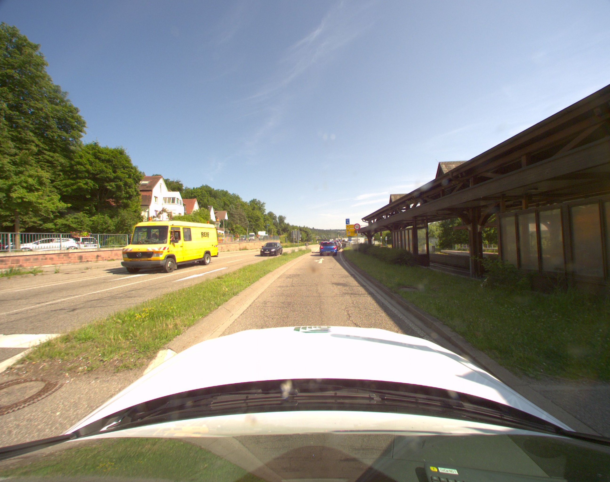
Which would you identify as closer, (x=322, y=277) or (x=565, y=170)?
(x=565, y=170)

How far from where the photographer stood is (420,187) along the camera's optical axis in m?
13.4

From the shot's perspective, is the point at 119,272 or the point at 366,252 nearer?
the point at 119,272

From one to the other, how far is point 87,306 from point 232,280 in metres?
3.25

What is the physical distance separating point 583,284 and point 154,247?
14858 mm

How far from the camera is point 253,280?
7685 mm

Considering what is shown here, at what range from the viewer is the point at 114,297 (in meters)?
6.08

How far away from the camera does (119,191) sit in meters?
27.7

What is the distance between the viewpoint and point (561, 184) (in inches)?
242

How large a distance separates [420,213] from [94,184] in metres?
34.6

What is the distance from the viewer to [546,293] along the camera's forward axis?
504 centimetres

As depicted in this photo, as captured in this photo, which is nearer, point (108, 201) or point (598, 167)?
point (598, 167)

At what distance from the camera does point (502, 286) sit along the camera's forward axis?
595cm

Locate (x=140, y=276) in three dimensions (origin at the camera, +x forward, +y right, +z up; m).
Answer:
(9.77, -7.21, -1.57)

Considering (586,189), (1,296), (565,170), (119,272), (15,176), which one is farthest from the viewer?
(15,176)

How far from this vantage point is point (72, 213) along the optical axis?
88.8 ft

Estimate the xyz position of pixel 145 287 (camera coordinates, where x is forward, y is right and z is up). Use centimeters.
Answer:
(752, -539, -154)

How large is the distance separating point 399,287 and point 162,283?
772cm

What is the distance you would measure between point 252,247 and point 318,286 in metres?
34.0

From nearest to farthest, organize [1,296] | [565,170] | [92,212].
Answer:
[565,170] → [1,296] → [92,212]

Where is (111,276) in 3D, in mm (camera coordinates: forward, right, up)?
(9897, -8592, -1562)

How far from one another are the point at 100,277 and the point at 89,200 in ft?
87.0

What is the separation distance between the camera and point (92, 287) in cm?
764
